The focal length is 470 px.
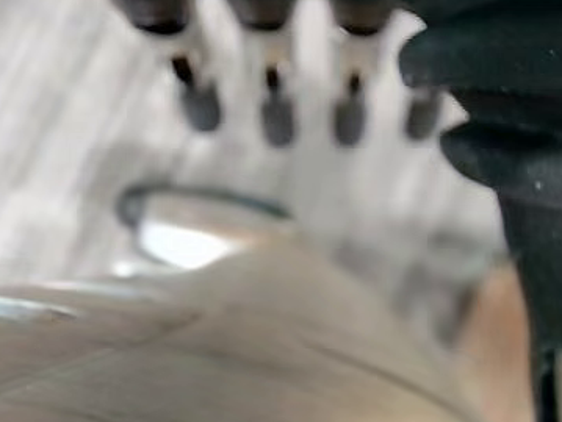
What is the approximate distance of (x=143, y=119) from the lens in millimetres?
497

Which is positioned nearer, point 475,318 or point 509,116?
point 509,116

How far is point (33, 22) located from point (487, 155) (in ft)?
1.72

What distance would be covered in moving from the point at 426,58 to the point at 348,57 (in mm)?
83

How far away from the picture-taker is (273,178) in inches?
20.66

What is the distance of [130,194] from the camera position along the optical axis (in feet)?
1.63

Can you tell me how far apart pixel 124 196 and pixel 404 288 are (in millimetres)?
336

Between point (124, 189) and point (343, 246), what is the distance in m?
0.25

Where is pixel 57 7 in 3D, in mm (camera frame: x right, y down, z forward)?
(-218, -199, 482)

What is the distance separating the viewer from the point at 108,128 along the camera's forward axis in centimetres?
49.1

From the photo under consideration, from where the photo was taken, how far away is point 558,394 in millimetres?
78

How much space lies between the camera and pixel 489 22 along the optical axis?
5.2cm

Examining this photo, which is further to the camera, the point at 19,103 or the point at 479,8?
the point at 19,103

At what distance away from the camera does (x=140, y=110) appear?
497 millimetres

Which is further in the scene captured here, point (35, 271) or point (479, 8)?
point (35, 271)

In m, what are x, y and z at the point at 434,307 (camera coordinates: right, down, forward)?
(0.189, 0.119, 0.569)

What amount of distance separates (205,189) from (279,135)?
0.952 feet

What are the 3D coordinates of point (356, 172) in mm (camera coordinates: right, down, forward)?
(88, -43, 544)

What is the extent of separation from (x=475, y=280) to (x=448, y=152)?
558 millimetres

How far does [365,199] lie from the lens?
547mm

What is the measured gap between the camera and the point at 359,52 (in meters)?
0.14
